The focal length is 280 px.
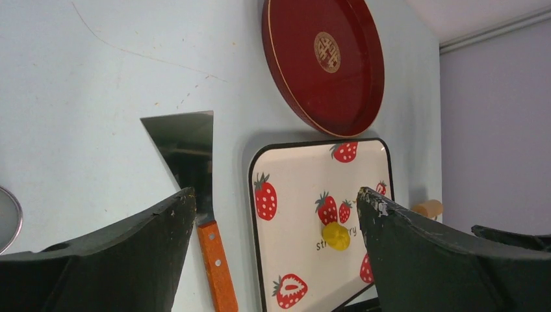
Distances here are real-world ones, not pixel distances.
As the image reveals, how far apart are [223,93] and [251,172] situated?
0.344 feet

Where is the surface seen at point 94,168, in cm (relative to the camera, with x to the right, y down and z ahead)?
(-16.7, 1.1, 25.4)

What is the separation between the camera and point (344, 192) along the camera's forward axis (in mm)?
492

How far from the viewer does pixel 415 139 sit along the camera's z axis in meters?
0.70

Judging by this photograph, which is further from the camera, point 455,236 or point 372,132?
point 372,132

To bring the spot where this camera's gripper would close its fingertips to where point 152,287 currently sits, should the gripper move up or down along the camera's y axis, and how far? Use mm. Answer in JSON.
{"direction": "down", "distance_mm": 27}

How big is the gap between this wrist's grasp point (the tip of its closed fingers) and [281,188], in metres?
0.25

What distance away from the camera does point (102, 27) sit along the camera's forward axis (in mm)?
266

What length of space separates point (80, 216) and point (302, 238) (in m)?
0.28

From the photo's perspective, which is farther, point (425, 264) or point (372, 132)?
point (372, 132)

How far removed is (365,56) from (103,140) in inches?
19.43

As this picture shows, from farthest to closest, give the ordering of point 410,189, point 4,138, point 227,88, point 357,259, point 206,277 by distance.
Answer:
point 410,189
point 357,259
point 227,88
point 206,277
point 4,138

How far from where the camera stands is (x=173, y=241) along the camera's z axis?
116mm

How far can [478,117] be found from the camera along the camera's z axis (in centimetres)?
81.2

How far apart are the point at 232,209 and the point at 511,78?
865 mm

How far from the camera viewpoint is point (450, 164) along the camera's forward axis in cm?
85.1

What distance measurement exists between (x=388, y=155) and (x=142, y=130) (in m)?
0.47

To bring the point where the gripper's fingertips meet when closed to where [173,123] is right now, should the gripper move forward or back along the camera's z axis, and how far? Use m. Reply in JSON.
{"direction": "forward", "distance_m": 0.155}

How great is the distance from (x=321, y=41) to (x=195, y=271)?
1.320ft

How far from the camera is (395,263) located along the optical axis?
9.9 cm

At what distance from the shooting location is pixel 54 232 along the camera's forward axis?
23.2cm

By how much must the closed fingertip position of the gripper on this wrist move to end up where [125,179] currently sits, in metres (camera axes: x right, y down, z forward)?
(-0.146, 0.004, 0.121)

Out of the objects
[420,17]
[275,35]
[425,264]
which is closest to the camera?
[425,264]

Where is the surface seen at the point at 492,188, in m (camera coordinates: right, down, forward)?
(0.593, 0.088, 0.764)

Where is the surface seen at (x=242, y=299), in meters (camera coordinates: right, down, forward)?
(-0.044, 0.177, 0.344)

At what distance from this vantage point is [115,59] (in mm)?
271

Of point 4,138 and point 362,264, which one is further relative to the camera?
point 362,264
